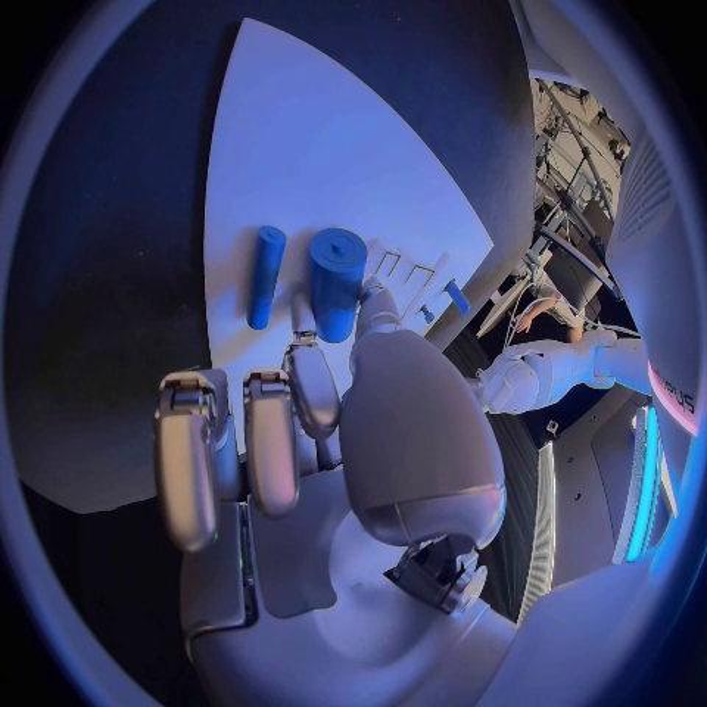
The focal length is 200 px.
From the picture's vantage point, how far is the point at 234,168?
0.061 metres

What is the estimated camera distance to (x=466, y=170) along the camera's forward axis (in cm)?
12.6

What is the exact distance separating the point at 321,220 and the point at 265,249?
1.49 inches

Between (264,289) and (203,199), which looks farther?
(264,289)

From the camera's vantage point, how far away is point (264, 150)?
0.206ft

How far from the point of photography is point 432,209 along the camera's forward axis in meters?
0.141

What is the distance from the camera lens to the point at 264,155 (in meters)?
0.064

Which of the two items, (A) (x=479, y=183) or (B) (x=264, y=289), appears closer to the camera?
(B) (x=264, y=289)

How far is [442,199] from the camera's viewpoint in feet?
0.455

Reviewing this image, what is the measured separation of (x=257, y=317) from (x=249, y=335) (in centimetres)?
3.2

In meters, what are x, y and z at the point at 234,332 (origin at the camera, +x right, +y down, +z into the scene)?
(-0.077, -0.011, 0.122)

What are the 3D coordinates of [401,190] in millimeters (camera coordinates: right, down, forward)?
(36, -88, 114)

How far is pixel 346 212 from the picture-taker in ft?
0.353

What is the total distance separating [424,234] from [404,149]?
0.252 ft

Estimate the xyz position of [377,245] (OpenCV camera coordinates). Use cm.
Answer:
(2.2, -6.2, 13.5)

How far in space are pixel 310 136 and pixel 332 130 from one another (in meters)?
0.011

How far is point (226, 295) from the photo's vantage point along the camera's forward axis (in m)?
0.100

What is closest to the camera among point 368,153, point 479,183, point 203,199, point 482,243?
point 203,199

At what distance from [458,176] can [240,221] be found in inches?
6.66

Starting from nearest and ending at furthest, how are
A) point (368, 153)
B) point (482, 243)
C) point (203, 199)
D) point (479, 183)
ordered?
point (203, 199), point (368, 153), point (479, 183), point (482, 243)

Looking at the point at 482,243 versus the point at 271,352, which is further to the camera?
the point at 482,243

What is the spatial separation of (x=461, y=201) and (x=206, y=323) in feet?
0.747

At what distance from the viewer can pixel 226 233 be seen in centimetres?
7.7
